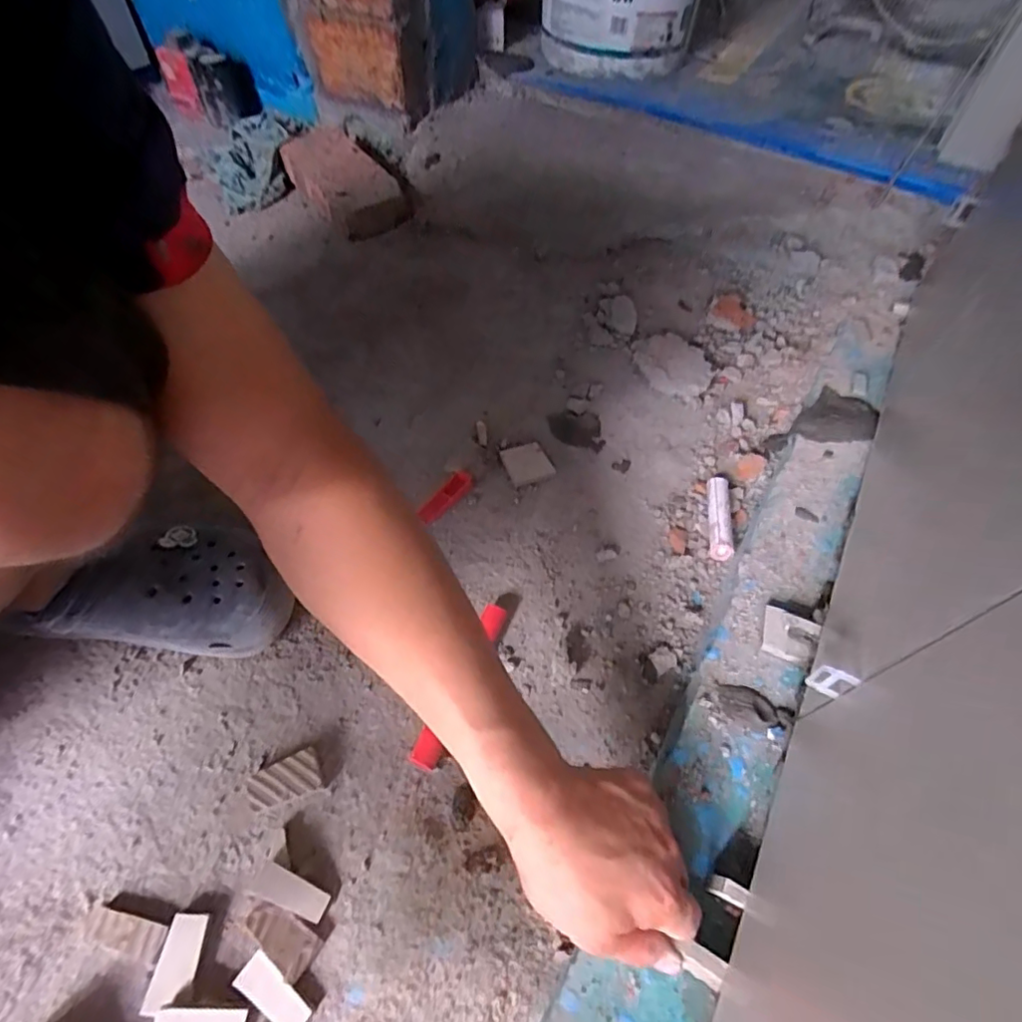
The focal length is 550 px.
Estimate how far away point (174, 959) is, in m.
0.345
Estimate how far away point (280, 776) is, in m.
0.403
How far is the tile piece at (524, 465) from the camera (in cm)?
58.0
